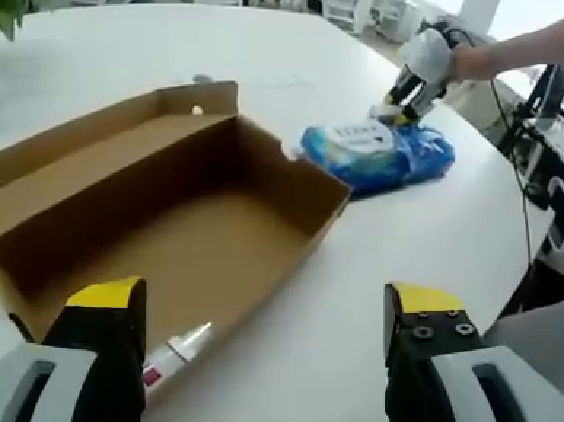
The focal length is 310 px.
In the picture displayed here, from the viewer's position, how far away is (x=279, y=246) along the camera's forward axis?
0.332 m

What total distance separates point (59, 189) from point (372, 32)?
498.8 cm

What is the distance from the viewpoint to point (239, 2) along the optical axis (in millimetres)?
2243

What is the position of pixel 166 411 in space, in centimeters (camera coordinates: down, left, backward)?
(16.7, 8.6, -19.9)

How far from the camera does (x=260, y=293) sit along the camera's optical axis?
29.0cm

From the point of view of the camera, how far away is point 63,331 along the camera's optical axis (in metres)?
0.068

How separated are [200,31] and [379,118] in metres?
0.534

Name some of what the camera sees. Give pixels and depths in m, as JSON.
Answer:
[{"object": "blue packs", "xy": [379, 150], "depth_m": 0.393}, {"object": "small white tube", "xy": [177, 354], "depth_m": 0.209}, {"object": "shoe box", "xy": [150, 211], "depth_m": 0.303}]

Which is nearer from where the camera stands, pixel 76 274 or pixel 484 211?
pixel 76 274

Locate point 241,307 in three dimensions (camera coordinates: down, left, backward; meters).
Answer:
(0.091, 0.036, -0.276)

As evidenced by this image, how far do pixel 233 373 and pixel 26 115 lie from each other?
45.8 cm

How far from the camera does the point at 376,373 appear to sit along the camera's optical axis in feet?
0.872

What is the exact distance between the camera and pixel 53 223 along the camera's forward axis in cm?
19.7

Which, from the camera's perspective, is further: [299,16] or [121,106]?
[299,16]

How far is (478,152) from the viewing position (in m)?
0.646

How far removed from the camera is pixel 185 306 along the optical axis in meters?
0.262

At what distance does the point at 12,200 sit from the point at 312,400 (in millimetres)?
328

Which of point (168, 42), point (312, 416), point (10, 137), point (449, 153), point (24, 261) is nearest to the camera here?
point (24, 261)
